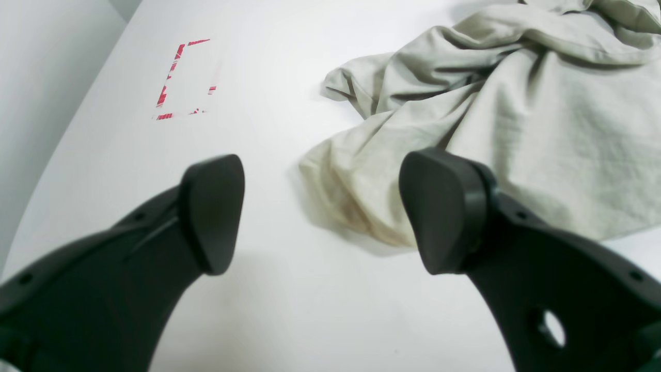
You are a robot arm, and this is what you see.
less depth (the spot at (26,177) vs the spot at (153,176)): The spot at (153,176)
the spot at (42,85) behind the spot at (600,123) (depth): 26.7 centimetres
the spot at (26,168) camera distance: 40.9 centimetres
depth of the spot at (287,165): 25.1 centimetres
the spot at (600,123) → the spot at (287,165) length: 22.4 centimetres
